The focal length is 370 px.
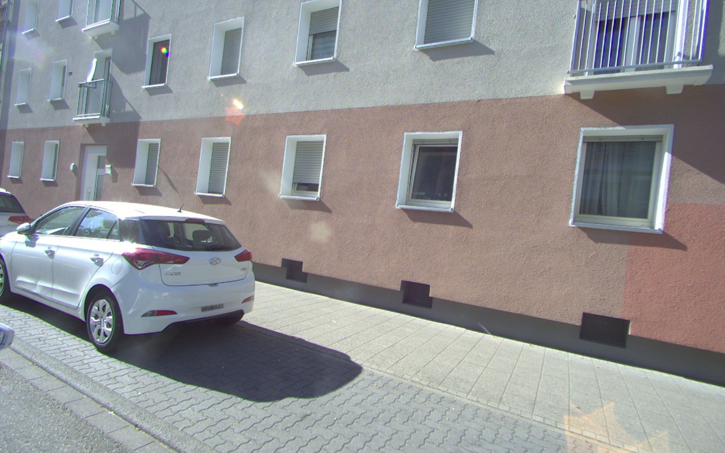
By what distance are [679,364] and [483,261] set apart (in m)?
2.82

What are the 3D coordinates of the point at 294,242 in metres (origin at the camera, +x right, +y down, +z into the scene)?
(-1.49, 0.13, 7.95)

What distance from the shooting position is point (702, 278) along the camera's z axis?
4.79m

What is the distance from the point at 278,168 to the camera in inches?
326

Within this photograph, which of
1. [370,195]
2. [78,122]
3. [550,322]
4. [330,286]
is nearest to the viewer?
[550,322]

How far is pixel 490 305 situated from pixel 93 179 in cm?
1344

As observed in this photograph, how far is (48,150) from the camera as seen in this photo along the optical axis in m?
13.9

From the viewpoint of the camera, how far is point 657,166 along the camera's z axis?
538 centimetres

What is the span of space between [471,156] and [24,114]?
17.7 metres

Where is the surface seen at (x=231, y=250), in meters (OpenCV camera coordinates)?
(-1.63, 0.16, 4.57)

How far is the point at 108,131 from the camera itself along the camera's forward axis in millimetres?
11690

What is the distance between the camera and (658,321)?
4958 mm

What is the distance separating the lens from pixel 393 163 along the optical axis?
692 cm

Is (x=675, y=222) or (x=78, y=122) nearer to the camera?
(x=675, y=222)

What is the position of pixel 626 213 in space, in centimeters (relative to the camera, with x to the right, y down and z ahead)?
(396, -34, 563)

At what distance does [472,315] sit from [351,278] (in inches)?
91.6

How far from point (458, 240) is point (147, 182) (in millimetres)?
9566

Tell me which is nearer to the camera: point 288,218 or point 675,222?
point 675,222

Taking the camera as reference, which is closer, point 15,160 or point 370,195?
point 370,195

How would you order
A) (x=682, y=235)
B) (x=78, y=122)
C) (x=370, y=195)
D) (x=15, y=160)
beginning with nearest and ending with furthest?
(x=682, y=235) < (x=370, y=195) < (x=78, y=122) < (x=15, y=160)

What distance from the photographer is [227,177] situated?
902cm

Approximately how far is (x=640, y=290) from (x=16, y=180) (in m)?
20.2

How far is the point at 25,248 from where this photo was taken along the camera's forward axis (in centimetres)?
460
